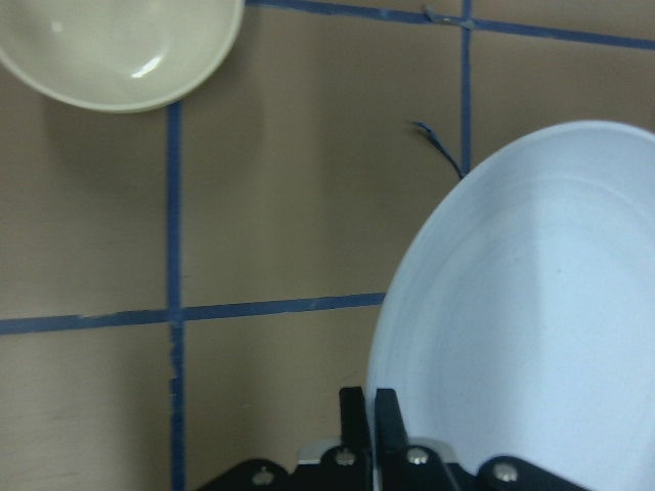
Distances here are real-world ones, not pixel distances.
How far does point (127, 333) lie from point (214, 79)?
183mm

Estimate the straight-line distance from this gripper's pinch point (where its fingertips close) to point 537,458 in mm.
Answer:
86

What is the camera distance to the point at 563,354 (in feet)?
0.63

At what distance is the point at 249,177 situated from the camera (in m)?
0.34

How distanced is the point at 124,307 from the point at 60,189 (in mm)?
85

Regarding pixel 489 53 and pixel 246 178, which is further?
pixel 489 53

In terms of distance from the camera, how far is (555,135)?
0.17 metres

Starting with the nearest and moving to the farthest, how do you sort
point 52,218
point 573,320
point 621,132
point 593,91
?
point 621,132 → point 573,320 → point 52,218 → point 593,91

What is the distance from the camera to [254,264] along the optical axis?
0.34 m

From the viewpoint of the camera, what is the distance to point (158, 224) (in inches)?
12.51

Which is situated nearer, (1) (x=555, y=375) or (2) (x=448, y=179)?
(1) (x=555, y=375)

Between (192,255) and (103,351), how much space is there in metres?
0.08

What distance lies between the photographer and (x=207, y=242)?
32.9cm

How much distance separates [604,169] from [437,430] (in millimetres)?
117

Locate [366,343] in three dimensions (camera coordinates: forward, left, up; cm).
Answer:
(36.8, -2.7, -7.7)

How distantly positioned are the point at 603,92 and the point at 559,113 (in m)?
0.06

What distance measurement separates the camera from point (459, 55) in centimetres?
39.1

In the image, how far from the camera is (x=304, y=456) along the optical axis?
123mm

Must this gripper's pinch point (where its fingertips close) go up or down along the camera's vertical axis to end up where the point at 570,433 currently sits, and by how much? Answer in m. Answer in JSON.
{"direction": "down", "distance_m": 0.020}

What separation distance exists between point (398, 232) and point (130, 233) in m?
0.20

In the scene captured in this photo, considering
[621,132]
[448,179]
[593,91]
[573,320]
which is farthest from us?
[593,91]

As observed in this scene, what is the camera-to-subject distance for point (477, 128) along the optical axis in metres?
0.40

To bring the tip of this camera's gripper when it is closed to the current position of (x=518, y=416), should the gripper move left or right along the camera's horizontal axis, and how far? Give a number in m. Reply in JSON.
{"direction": "right", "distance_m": 0.064}

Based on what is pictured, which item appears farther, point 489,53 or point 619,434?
point 489,53

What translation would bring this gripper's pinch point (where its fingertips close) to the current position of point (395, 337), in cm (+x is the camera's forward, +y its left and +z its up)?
(1.1, -1.1, 2.5)

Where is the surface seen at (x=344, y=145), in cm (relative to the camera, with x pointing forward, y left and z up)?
(36.0, -0.9, 7.5)

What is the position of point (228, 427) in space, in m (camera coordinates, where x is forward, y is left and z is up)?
(0.335, 0.073, -0.129)
